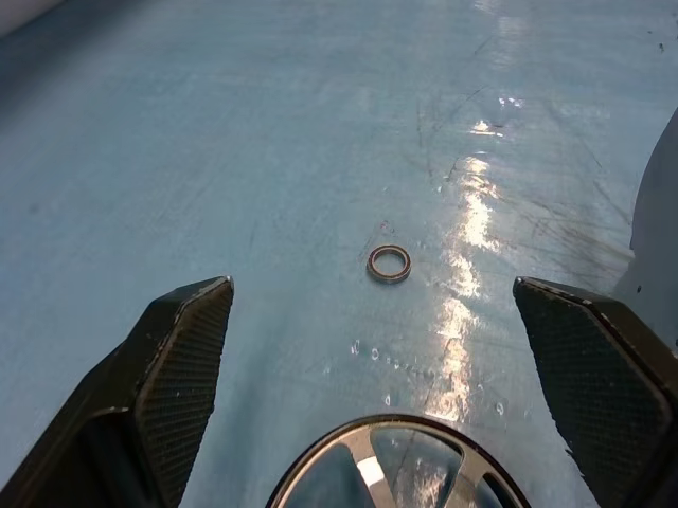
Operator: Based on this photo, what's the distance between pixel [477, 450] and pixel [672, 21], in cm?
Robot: Approximately 35.4 cm
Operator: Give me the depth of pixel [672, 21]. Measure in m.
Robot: Approximately 0.305 m
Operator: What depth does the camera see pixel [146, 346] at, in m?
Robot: Approximately 0.068 m
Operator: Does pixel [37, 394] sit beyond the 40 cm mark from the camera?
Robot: No
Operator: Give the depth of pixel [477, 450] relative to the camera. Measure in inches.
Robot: Approximately 5.5 in
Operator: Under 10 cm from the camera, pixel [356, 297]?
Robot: No
